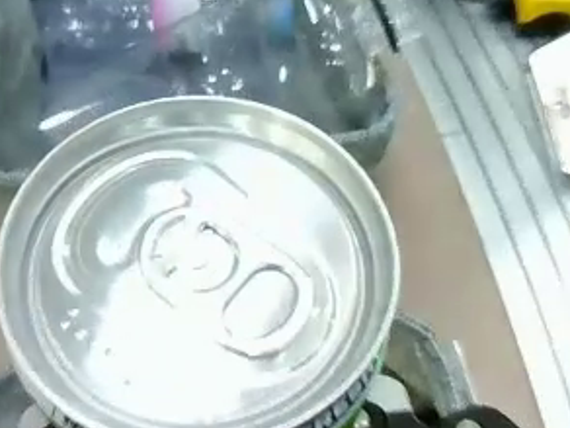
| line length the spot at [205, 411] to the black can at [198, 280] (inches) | 0.7 |
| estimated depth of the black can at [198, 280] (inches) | 3.6 |
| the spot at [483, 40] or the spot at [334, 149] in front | spot at [334, 149] |
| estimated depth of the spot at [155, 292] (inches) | 3.6 |
